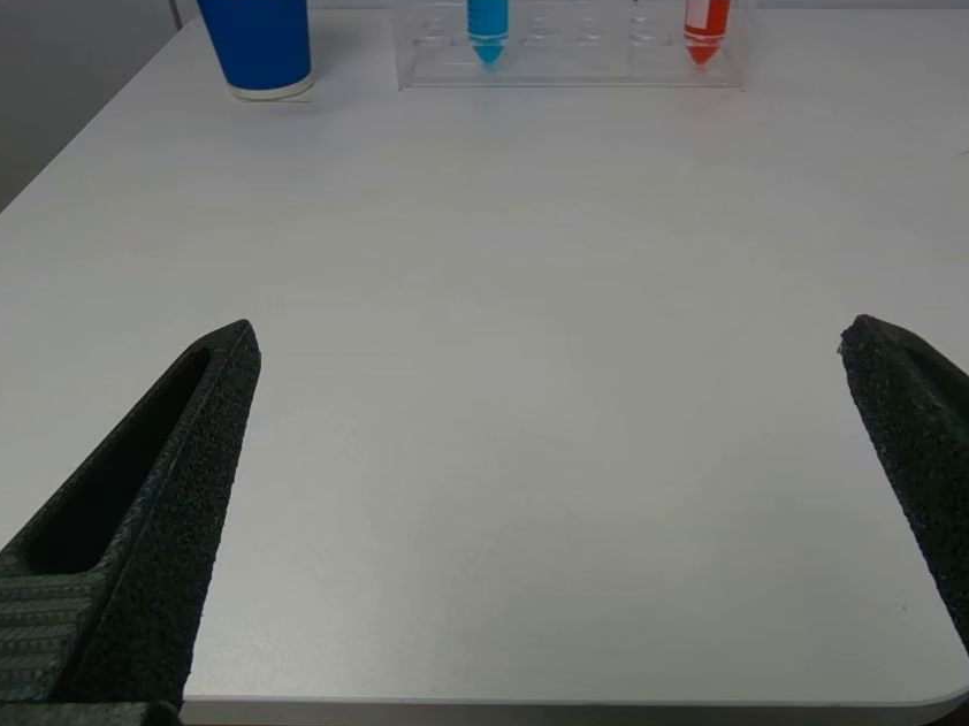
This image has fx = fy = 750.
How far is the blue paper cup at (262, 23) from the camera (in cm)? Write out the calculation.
Real size: about 6.4 cm
Edge pixels: (208, 28), (307, 20)
Size in the image = sqrt((307 - 208)^2 + (28 - 20)^2) = 99 px
Depth = focal length * real size / size in the image = 750 * 6.4 / 99 = 48.5 cm
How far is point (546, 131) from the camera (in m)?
0.47
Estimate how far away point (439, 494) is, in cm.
26.2
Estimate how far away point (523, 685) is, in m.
0.21
